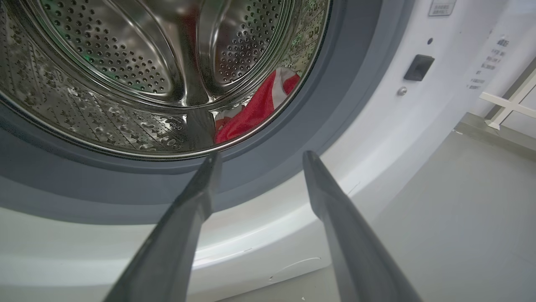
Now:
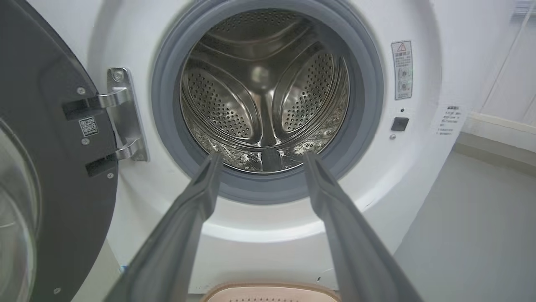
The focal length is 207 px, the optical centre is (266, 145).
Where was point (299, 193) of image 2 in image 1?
[246, 191]
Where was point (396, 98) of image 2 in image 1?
[430, 14]
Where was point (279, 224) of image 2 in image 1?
[215, 235]
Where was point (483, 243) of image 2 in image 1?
[422, 195]
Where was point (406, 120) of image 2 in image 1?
[429, 61]
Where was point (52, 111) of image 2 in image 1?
out of view
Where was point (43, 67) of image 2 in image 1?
out of view
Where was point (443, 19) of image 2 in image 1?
out of view
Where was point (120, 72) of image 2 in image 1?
out of view
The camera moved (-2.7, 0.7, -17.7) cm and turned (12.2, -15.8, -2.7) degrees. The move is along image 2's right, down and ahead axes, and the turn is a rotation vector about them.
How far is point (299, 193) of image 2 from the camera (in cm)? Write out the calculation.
Same point in image 1: (246, 191)
Lens distortion: small
With the camera's turn undone = (246, 191) rotated by (-12.2, 15.8, 2.7) degrees = (301, 242)
Shift in y = 242 - 193 = 49 px
Pixels from centre = 242 - 145 = 97 px
Depth = (focal length * move down - pixels from centre * move ahead) / shift = (207 * 0.7 - 97 * (-17.7)) / 49 = (144.9 - (-1716.9)) / 49 = 1861.8 / 49 = 38.0 cm
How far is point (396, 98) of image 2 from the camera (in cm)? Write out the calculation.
Same point in image 1: (430, 14)
Lens distortion: too large to triangulate
Depth by eye ≈ 30.4 cm
